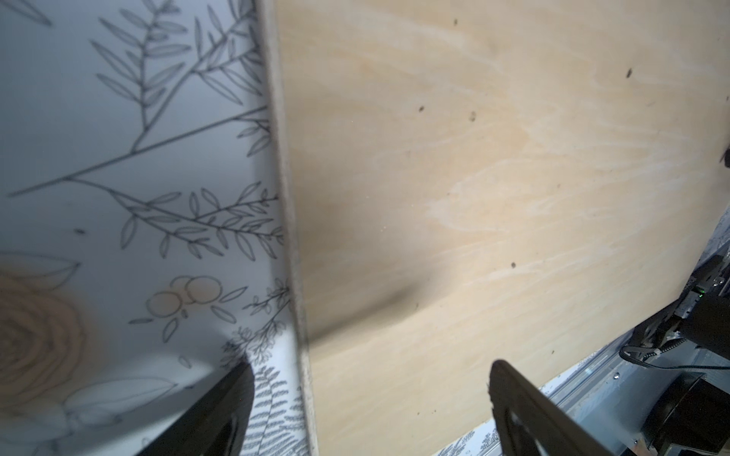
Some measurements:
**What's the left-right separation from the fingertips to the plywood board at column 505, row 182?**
Right by 5.9 cm.

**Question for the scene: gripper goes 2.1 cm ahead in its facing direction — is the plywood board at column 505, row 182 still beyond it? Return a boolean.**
True

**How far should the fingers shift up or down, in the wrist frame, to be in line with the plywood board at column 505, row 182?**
Up by 5.4 cm.

